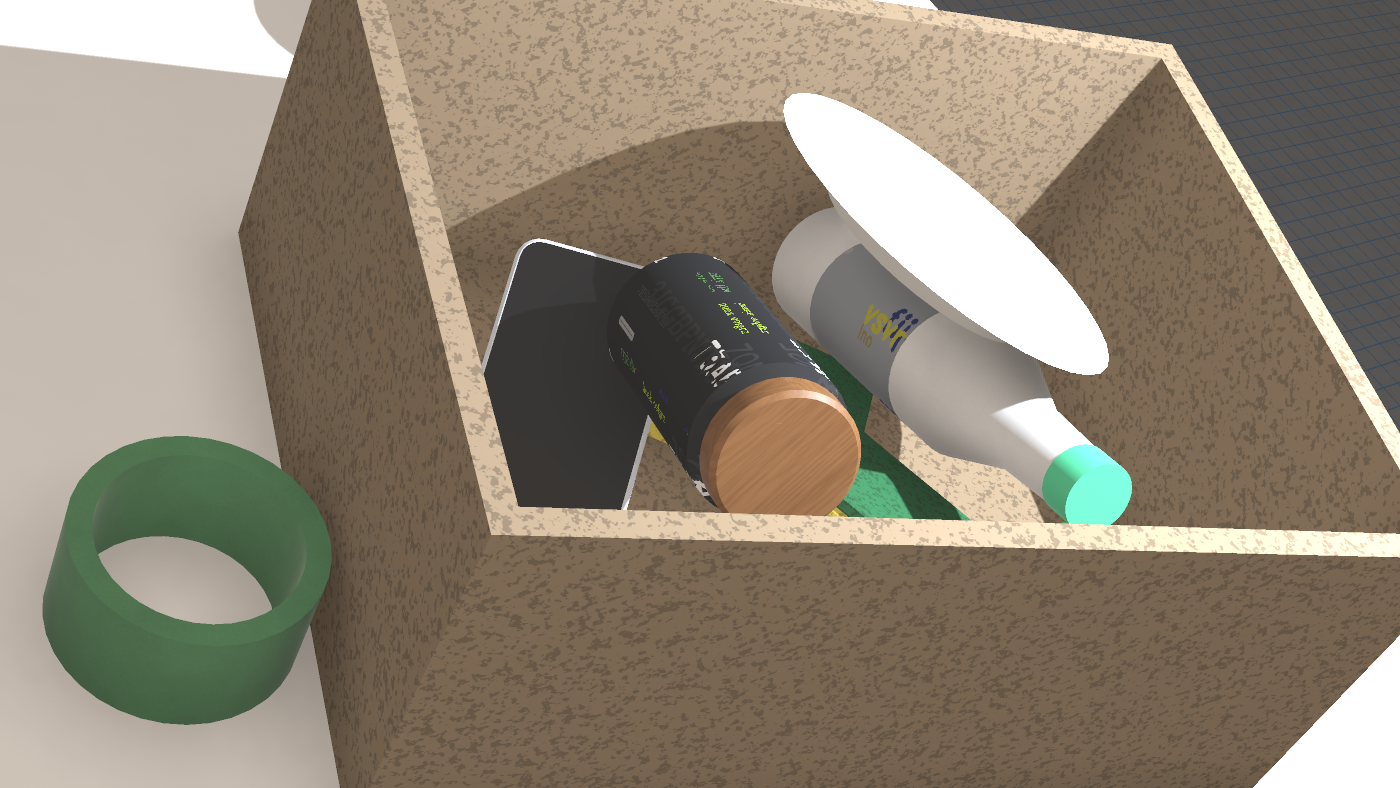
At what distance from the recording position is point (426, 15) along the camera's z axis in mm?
894

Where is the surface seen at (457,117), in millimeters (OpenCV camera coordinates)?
(-102, -116, 940)

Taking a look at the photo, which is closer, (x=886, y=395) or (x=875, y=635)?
(x=875, y=635)

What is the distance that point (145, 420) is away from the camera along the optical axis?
88.3cm

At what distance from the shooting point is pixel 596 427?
89.3cm

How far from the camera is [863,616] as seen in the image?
30.33 inches

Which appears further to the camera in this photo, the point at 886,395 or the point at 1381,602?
the point at 886,395

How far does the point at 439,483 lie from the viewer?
0.723m

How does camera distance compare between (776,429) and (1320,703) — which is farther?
(1320,703)

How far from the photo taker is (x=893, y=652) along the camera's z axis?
79.4 centimetres

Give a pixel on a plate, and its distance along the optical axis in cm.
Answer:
[943,236], 95.8 cm

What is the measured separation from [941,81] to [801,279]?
4.26 inches

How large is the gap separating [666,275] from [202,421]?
19.7cm

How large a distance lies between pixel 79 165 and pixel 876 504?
0.374 m

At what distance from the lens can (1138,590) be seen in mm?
806

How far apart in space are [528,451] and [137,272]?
0.189 m

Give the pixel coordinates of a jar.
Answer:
(732, 390)

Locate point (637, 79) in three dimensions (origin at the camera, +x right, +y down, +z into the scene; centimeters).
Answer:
(-2.7, -13.4, 95.0)

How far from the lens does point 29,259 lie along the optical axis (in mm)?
918
